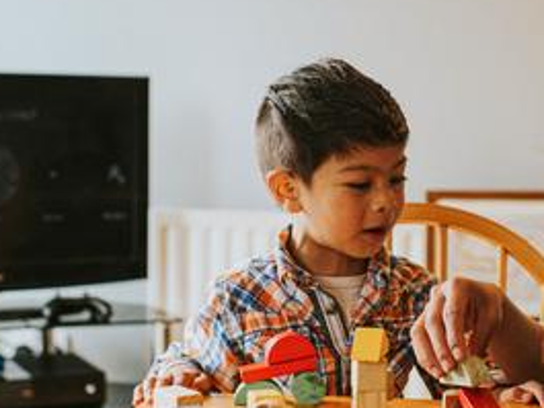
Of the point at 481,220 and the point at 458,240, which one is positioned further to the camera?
the point at 458,240

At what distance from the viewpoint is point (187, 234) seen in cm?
299

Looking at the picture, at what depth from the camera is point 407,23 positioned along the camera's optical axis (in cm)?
304

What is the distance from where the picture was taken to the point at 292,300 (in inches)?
62.9

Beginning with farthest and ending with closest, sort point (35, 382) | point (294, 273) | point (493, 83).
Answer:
point (493, 83) > point (35, 382) > point (294, 273)

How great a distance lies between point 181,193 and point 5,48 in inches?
24.2

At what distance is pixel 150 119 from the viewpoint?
10.3 ft

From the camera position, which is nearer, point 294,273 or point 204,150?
point 294,273

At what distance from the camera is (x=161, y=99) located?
10.2 ft

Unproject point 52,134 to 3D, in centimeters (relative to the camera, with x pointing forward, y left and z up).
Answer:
(270, 50, 16)

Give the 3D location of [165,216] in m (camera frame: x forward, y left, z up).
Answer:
(3.00, 0.27, -0.03)

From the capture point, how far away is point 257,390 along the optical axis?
119 cm

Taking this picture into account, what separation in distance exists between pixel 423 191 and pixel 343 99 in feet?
4.73

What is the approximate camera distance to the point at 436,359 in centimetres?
116

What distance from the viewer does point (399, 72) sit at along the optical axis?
3.04 m

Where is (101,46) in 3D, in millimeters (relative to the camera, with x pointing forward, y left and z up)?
(3140, 451, 420)

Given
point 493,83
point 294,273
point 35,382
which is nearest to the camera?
point 294,273

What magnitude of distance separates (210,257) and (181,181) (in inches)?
10.5

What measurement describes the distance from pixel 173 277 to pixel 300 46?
2.24 ft

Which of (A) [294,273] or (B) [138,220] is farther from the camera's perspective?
(B) [138,220]

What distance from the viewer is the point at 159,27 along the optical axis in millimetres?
3116

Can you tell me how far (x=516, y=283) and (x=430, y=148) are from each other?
1.39ft

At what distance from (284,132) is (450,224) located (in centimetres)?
30
